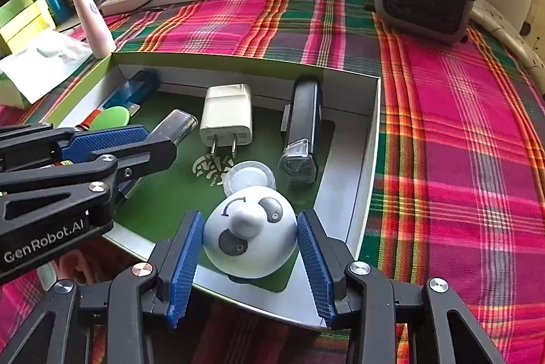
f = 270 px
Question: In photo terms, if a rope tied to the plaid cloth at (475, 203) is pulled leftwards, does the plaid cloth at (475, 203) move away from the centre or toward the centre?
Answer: toward the centre

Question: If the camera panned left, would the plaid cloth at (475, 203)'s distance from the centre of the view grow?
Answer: yes

